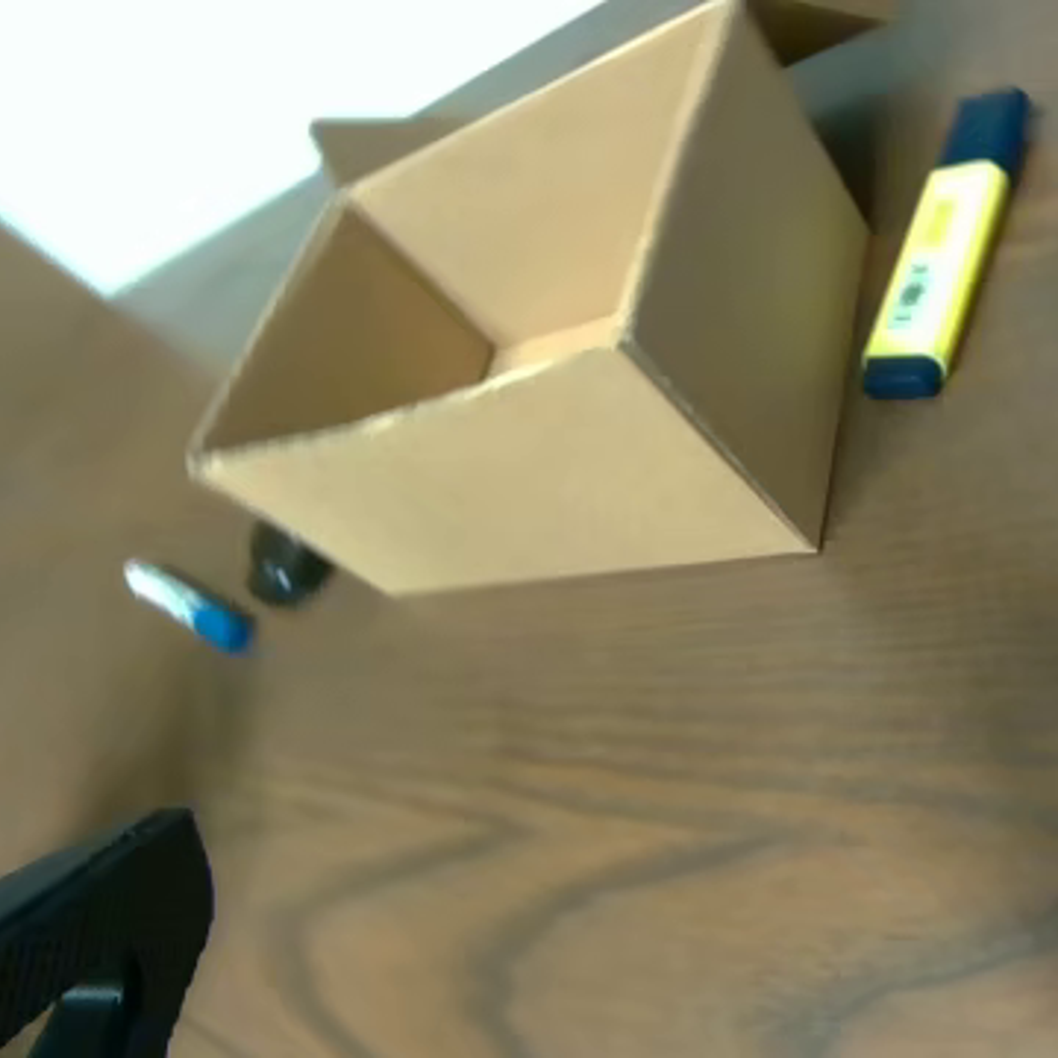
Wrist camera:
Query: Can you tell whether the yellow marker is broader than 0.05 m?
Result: no
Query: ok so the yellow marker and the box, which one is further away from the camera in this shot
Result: the yellow marker
